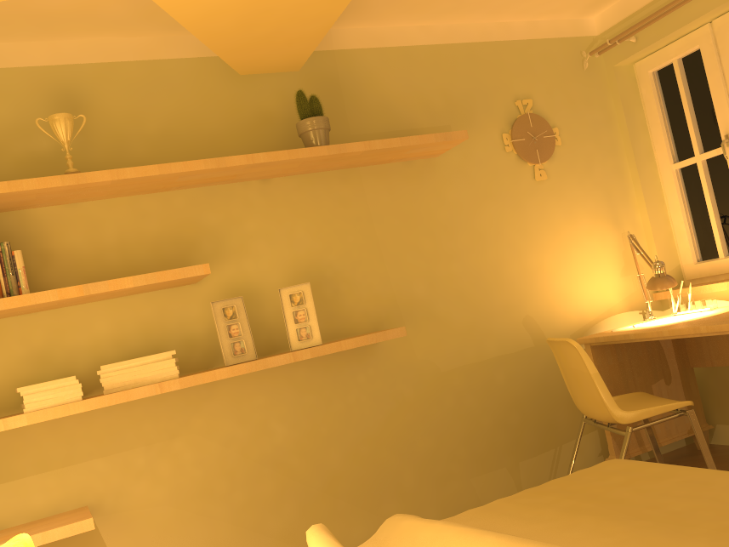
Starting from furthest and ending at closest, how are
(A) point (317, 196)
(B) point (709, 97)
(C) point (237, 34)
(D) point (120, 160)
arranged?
(B) point (709, 97) > (A) point (317, 196) > (D) point (120, 160) > (C) point (237, 34)

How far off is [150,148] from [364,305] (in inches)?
45.1

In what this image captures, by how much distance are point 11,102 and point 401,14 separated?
1753 millimetres

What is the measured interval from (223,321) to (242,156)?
25.9 inches

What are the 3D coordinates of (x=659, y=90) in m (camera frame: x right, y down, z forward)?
(1.59, -0.99, 4.10)

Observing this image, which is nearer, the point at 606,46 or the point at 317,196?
the point at 317,196

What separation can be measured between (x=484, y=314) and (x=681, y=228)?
1278 millimetres

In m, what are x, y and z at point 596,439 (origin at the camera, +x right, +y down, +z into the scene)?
(1.18, 0.85, 3.83)

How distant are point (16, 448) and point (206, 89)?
164 cm

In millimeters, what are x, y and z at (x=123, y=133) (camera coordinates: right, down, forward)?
(-988, -575, 3107)

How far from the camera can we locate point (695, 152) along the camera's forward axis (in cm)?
394

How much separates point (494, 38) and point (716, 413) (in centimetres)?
227

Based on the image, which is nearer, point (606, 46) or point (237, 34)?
point (237, 34)

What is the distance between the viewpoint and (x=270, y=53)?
3020 millimetres

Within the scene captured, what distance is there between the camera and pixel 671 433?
3817mm

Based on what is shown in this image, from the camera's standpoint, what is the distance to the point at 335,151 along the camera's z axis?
10.3ft

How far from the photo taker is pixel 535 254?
3.84m

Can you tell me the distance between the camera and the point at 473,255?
12.1 feet

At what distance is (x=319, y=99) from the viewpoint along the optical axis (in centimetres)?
348

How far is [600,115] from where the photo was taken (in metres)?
4.15

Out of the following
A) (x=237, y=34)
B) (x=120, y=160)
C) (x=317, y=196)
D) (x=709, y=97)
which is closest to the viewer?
(x=237, y=34)

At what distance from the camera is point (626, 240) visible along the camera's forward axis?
4097mm

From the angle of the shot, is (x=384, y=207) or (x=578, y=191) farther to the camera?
(x=578, y=191)
